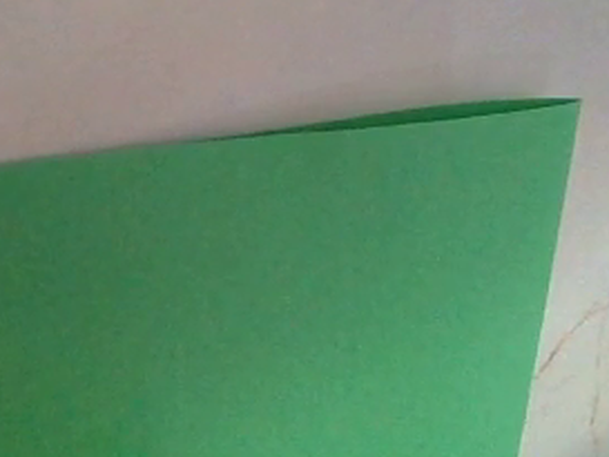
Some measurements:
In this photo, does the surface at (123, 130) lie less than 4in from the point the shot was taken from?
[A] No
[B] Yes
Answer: B
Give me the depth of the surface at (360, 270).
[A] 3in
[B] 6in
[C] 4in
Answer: C
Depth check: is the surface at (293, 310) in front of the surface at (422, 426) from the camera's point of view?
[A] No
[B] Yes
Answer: B
